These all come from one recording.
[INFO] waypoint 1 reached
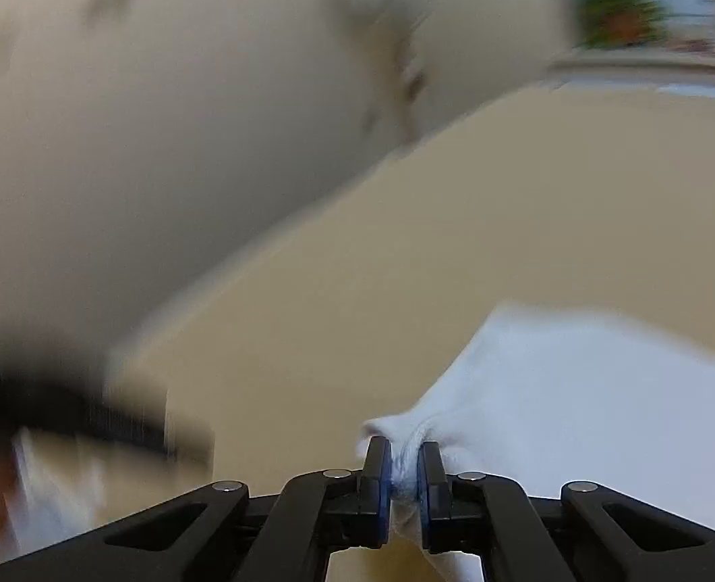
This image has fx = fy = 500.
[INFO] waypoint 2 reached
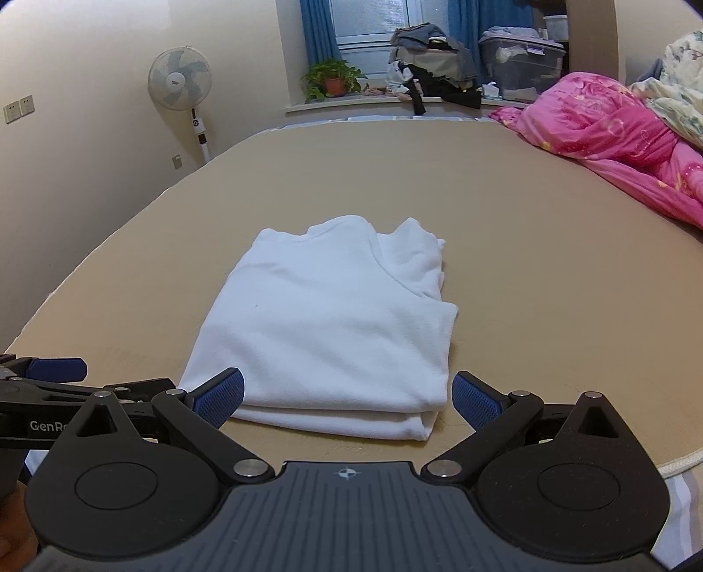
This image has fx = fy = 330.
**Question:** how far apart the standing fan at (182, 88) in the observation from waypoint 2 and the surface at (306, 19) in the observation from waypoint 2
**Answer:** 1.281 m

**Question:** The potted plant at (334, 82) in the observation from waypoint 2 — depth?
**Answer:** 2.191 m

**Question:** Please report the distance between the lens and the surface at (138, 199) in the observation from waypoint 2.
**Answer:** 1.748 m

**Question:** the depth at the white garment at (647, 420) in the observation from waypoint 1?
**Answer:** 0.272 m

